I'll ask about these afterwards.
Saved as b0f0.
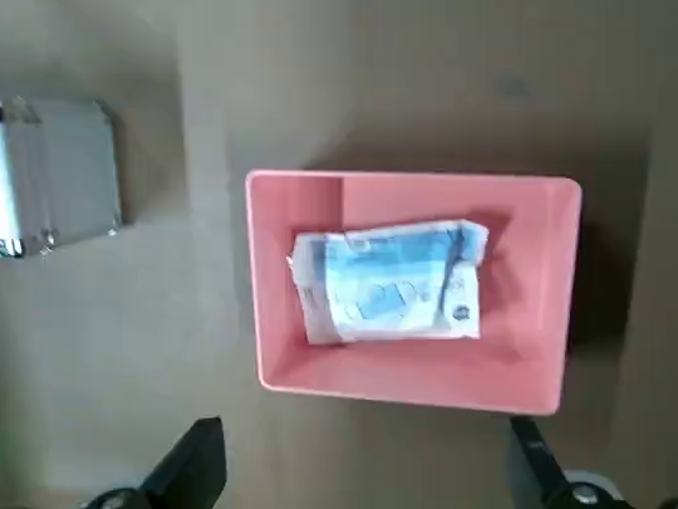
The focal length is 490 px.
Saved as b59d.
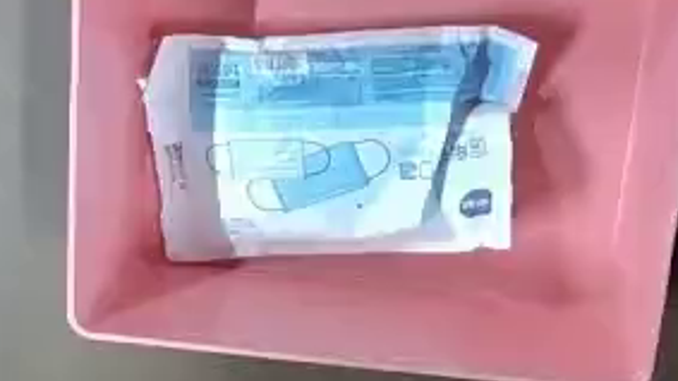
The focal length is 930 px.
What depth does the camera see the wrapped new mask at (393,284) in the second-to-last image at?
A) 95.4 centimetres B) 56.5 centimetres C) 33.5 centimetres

B

